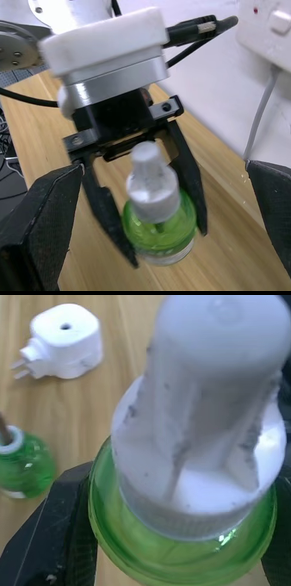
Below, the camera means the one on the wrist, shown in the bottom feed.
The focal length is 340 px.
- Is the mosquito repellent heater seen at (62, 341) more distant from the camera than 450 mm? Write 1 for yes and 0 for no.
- 0
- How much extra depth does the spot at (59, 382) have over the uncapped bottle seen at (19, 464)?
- 98 mm
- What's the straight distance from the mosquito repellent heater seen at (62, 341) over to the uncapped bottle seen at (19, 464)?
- 125 mm
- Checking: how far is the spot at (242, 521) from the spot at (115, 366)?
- 291 mm
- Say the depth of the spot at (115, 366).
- 338 mm
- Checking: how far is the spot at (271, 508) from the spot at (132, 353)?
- 299 mm
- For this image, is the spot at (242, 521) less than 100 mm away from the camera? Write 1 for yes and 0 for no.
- 1
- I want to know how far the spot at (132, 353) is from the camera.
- 350 mm
